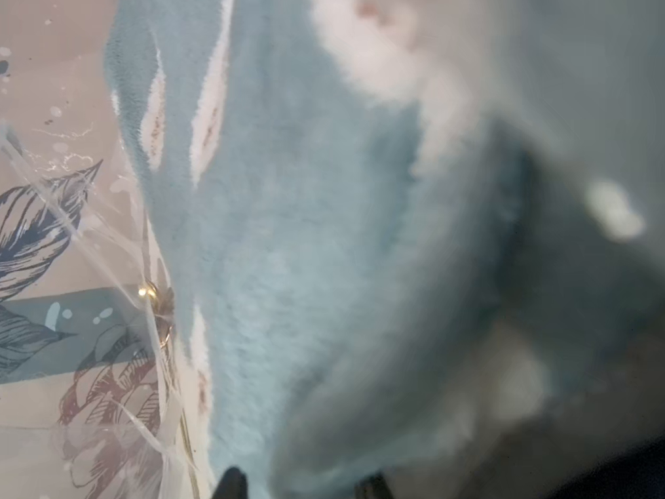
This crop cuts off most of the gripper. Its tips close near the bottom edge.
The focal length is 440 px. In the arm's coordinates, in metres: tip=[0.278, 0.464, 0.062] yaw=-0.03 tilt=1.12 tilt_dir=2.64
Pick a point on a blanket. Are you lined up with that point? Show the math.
Blanket: at (316, 268)
Going straight down, the gripper lands at: (314, 480)
Error right in the picture ≈ 0.008 m
Error up in the picture ≈ 0.044 m
Picture right, in the arm's axes = (cos(yaw), sin(yaw)) = (cos(-0.03), sin(-0.03)) = (1.000, -0.030)
Picture up, in the arm's axes = (-sin(yaw), cos(yaw)) = (0.030, 1.000)
Move = error right · picture right + error up · picture up = 0.008 · (1.000, -0.030) + 0.044 · (0.030, 1.000) = (0.009, 0.044) m
Target = tip + move = (0.278, 0.464) + (0.009, 0.044) = (0.287, 0.508) m
Distance to move = √(0.009² + 0.044²) = 0.045 m
Lined up (within 0.02 m)? 0.045 ≥ 0.02, so no
